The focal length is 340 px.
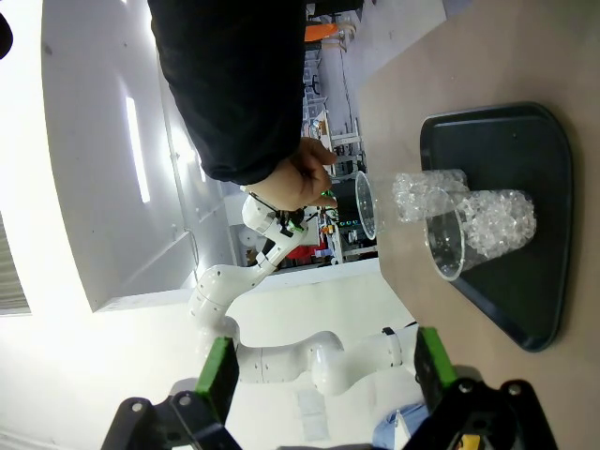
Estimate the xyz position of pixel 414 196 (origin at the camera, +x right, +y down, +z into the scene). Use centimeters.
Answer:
(14.4, -5.0, 40.5)

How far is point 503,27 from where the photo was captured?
0.829 ft

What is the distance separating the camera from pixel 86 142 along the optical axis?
218.3 centimetres

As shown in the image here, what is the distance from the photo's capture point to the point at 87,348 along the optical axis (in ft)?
6.684

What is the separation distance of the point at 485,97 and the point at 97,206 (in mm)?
2672

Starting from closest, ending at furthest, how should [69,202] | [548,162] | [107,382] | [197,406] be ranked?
[197,406]
[548,162]
[69,202]
[107,382]

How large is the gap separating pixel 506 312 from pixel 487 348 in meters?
0.090

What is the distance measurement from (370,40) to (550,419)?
3471mm

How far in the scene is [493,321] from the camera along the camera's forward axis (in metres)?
0.377

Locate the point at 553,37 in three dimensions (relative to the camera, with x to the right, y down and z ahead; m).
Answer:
(0.217, -0.171, 0.191)

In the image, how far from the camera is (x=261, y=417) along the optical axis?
7.098 feet

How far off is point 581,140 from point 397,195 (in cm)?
25.9

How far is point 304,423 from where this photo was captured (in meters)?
2.186

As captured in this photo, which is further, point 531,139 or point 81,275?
point 81,275

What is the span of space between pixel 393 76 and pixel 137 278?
2.831 m

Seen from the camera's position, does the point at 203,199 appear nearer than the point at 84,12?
No

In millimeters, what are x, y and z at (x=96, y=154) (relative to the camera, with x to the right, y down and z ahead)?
(-1652, -662, 2308)

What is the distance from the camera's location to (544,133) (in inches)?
9.75

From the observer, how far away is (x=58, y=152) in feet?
5.993

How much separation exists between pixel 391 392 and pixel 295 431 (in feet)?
2.504

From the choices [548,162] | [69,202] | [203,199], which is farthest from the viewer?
[203,199]

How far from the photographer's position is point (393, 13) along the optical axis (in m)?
2.217

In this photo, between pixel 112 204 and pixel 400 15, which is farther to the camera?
pixel 112 204
